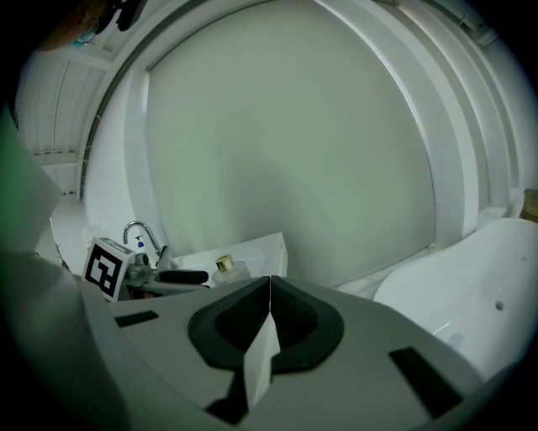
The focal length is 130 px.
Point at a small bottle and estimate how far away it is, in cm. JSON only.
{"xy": [230, 271], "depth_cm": 20.3}
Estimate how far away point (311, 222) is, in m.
0.518
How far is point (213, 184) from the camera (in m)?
0.564
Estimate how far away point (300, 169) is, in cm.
48.6
